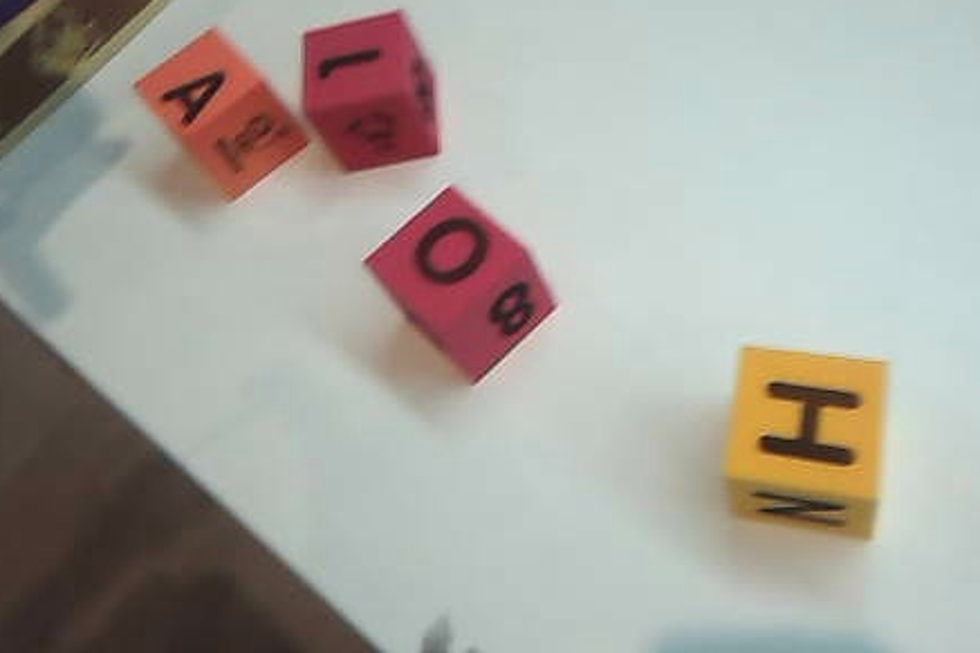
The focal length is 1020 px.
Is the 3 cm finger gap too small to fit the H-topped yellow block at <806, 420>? Yes.
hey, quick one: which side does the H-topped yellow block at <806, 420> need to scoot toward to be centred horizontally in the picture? Left.
